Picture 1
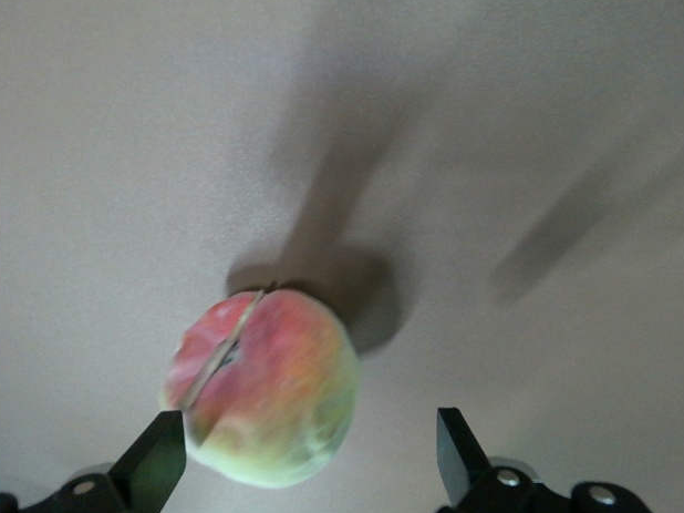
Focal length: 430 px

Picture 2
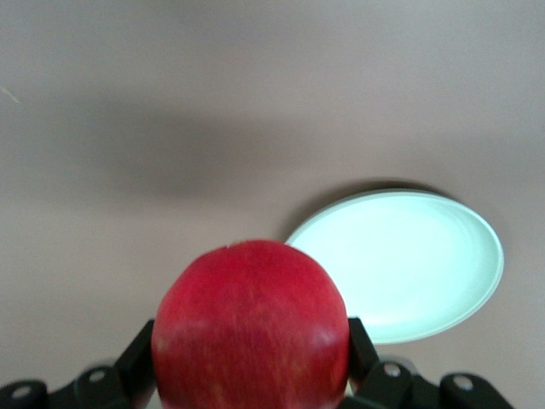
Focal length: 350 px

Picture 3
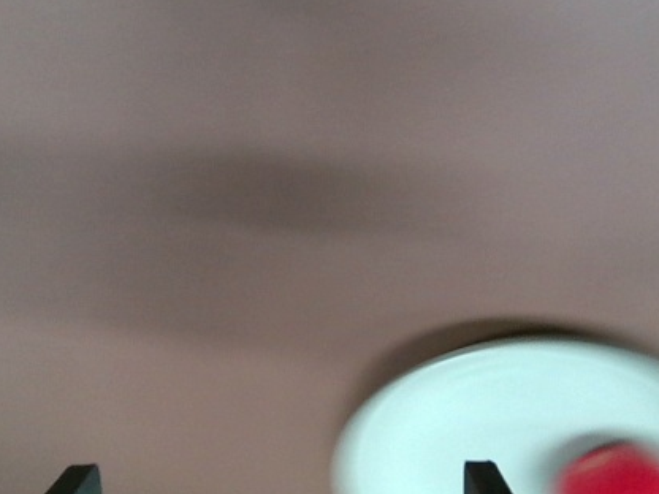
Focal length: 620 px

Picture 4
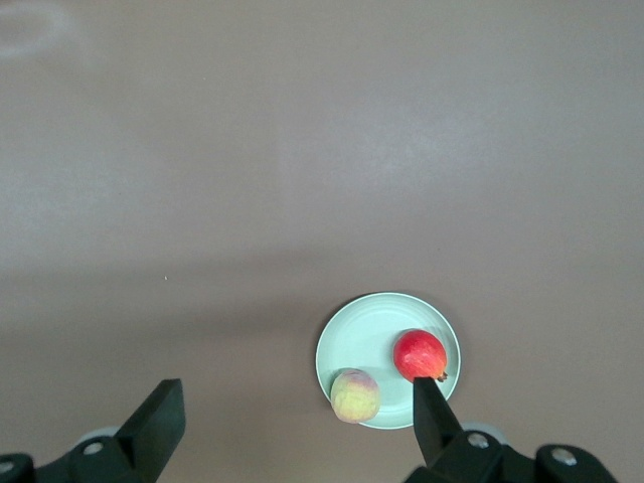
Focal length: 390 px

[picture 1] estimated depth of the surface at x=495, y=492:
99 millimeters
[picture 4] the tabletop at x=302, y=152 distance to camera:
596 millimeters
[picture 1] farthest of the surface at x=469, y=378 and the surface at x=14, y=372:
the surface at x=14, y=372
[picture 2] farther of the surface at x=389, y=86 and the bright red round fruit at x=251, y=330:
the surface at x=389, y=86
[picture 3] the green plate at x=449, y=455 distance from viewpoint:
385 millimeters
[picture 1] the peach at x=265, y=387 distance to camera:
143 millimeters
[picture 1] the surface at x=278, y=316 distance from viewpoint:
159 millimeters
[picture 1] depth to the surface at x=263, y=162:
163 millimeters
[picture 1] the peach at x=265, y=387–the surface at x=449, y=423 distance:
61 millimeters
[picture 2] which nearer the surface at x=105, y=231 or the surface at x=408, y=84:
the surface at x=408, y=84
